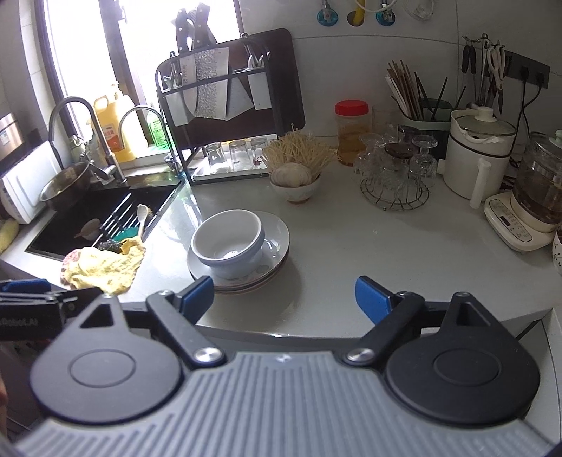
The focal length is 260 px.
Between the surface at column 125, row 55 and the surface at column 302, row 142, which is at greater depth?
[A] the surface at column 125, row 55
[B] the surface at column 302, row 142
A
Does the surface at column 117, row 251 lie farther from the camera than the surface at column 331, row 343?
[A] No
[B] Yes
B
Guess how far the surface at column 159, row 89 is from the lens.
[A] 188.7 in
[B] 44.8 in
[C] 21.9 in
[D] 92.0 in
C
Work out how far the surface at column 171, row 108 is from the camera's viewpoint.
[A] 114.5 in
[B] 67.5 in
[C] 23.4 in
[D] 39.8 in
C
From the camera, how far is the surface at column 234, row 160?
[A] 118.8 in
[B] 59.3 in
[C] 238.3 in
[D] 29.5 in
D
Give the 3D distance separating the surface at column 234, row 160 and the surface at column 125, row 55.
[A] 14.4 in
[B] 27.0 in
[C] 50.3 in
B
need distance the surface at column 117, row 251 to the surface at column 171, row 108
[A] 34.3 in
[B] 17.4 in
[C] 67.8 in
B
